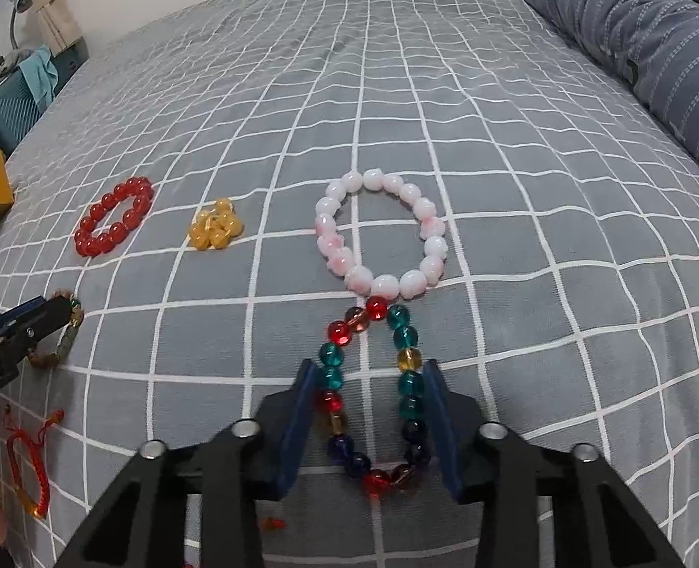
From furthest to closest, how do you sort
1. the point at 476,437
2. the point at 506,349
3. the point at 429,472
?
the point at 506,349
the point at 429,472
the point at 476,437

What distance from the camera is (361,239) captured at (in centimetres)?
15.3

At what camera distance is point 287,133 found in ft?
0.717

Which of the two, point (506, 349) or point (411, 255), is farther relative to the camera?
point (411, 255)

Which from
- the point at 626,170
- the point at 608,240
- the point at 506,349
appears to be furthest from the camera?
the point at 626,170

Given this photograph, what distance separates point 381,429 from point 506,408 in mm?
50

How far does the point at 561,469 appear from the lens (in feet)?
0.186

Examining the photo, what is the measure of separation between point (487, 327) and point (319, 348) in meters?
0.071

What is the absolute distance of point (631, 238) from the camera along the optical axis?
138 mm

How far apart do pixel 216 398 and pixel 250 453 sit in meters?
0.059

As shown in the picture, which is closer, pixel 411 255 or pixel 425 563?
pixel 425 563

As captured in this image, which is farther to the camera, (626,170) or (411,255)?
(626,170)

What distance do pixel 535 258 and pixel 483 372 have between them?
6.7cm

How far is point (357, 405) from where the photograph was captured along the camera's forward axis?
0.115 meters

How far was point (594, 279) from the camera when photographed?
0.129m

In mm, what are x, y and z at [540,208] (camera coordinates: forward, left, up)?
(156, -109, 44)

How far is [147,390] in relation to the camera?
121mm

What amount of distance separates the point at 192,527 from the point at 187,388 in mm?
62

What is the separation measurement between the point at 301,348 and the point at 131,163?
0.263 m

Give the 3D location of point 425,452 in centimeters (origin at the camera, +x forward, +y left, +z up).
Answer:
(10.2, -2.7, -6.1)

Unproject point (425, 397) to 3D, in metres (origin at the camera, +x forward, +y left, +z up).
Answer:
(0.097, -0.025, -0.037)

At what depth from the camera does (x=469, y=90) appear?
251 mm

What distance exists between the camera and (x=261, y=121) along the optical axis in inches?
9.32
